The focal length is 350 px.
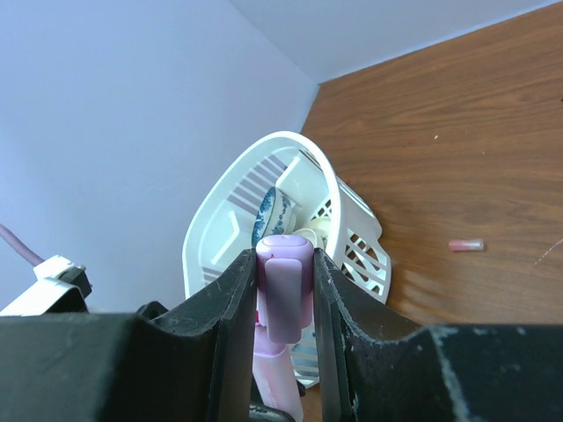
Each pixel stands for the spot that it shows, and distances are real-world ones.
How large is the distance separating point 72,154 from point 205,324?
677mm

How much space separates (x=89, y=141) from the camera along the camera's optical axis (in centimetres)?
63.4

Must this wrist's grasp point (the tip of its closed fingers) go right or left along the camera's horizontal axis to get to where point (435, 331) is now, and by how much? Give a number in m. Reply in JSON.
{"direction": "right", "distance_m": 0.016}

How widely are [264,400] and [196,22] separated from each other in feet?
2.479

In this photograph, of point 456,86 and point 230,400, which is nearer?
point 230,400

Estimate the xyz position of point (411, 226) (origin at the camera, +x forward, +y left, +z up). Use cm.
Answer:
(50.4, -17.9, -1.4)

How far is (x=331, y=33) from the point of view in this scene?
722 mm

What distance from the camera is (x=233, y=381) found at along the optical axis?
77 mm

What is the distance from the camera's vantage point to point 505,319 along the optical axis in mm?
364

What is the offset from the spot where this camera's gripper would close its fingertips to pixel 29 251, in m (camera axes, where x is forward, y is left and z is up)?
(0.104, 0.191, -0.008)

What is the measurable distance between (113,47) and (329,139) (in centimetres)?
45.7

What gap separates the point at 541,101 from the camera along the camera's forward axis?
0.436 meters

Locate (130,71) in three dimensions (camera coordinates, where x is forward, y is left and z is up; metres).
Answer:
(0.662, 0.305, 0.280)

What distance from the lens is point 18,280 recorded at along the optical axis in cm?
58.4

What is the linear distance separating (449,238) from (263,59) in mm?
611

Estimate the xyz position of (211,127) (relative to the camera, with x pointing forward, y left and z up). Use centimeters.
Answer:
(76.6, 17.0, 19.8)

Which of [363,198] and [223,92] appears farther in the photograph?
[223,92]

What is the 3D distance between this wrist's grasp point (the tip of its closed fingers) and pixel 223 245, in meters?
0.565

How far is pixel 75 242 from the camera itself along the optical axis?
63.6cm

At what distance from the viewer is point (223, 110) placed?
777mm

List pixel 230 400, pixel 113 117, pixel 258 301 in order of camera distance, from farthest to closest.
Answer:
pixel 113 117, pixel 258 301, pixel 230 400

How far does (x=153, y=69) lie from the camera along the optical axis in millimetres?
685

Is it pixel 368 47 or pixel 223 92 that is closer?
pixel 368 47

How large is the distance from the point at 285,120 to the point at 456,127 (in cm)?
45.6

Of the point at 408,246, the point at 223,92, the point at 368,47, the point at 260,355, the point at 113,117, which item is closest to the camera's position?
the point at 260,355

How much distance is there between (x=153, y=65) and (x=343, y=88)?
16.36 inches

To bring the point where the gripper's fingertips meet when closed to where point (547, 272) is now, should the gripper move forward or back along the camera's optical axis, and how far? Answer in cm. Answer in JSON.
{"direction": "forward", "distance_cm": 20.5}
